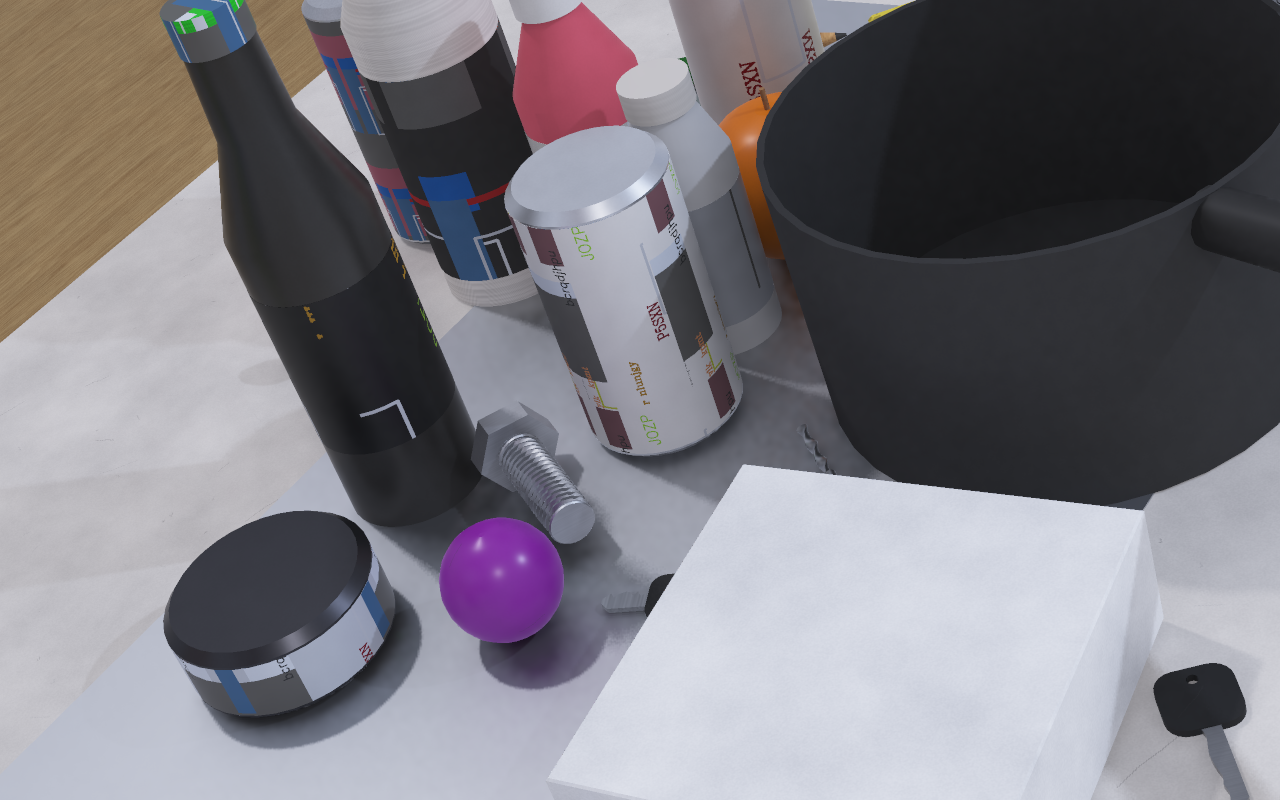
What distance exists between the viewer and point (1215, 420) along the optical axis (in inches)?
28.56

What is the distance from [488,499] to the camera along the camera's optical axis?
2.769 ft

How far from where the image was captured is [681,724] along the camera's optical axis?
2.108 ft

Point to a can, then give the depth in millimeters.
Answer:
(625, 289), 780 millimeters

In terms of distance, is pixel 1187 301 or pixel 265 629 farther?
pixel 265 629

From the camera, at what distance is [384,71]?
885mm

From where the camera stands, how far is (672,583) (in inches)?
27.36

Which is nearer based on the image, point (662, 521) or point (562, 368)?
point (662, 521)

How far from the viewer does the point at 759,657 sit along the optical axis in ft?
2.15

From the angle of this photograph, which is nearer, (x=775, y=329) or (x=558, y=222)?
(x=558, y=222)

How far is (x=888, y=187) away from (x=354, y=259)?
0.756ft

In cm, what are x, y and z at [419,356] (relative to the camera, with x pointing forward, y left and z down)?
(81.3, 8.7, -1.7)

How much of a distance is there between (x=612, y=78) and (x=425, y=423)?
0.16m

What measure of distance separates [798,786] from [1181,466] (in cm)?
21.1

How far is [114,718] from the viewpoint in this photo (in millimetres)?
803

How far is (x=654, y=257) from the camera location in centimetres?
77.8

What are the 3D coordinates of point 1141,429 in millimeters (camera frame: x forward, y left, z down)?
(718, -175, 10)

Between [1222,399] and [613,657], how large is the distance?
236mm
